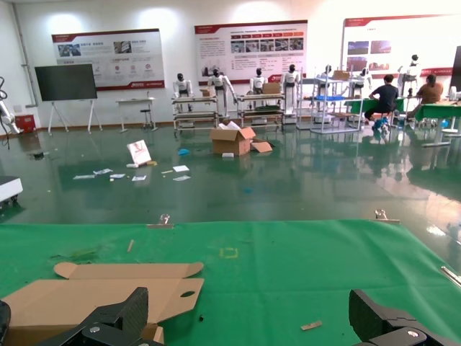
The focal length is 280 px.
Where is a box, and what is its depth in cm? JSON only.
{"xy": [227, 140], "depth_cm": 431.3}
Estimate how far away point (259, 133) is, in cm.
623.2
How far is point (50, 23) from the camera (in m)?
6.268
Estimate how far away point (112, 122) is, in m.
7.115
